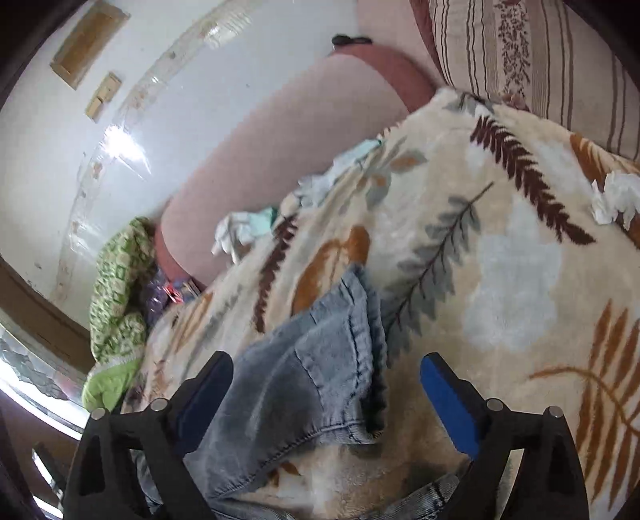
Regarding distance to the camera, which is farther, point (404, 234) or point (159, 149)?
point (159, 149)

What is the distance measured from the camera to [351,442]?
0.14m

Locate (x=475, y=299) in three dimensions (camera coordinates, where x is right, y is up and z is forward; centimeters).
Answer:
(11.2, -1.3, 15.8)

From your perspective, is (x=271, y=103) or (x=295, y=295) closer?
(x=295, y=295)

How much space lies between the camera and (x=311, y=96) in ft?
1.28

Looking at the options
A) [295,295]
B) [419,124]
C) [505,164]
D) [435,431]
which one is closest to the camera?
[435,431]

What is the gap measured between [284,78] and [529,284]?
760 millimetres

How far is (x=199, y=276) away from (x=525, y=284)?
604mm

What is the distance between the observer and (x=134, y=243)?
53.5 cm

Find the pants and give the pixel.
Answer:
(320, 360)

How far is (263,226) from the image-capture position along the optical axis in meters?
0.46

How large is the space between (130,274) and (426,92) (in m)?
0.87

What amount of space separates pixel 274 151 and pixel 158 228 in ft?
1.28

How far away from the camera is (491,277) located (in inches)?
6.14

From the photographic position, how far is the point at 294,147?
1.400 ft

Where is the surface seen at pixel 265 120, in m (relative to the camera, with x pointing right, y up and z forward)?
(-0.122, 0.334, 0.417)

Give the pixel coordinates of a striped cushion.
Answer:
[540,55]

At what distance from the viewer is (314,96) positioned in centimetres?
38.8

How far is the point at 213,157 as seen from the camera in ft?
1.53

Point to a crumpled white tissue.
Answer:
(616, 196)
